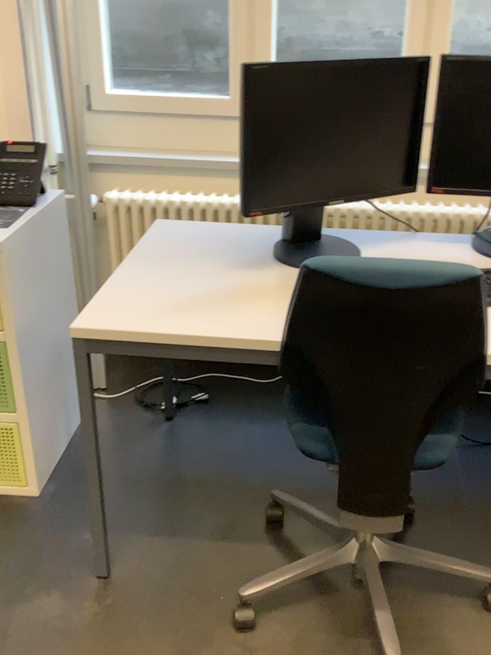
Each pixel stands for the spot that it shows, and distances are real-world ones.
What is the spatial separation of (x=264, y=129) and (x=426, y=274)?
2.09 feet

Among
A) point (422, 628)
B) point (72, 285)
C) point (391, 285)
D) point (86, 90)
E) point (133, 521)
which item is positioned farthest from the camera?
point (86, 90)

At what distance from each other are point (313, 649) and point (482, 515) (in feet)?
2.36

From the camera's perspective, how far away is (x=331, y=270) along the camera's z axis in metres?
1.42

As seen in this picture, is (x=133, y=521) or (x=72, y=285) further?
(x=72, y=285)

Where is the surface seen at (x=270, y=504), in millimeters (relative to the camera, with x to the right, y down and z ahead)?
(74, 512, 2174)

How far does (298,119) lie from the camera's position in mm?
1846

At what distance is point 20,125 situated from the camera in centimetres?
238

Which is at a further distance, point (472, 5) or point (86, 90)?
point (472, 5)

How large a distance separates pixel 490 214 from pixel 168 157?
119 cm

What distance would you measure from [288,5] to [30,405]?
2957 millimetres

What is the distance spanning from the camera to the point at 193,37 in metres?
4.54

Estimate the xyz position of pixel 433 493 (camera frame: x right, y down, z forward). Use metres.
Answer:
(0.58, 0.51, 2.28)

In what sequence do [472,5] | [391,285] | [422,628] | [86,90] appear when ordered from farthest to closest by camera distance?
[472,5] → [86,90] → [422,628] → [391,285]

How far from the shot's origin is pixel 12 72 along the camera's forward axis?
2.34 metres

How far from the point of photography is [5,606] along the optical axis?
6.21 ft

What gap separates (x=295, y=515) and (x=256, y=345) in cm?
72

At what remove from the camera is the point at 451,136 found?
1.99 m

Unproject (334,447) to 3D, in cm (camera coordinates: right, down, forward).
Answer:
(19, 26, 163)

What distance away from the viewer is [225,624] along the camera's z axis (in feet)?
6.02

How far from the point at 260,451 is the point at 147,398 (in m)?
0.51

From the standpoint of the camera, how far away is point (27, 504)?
225 cm

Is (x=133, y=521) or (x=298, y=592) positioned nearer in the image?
(x=298, y=592)
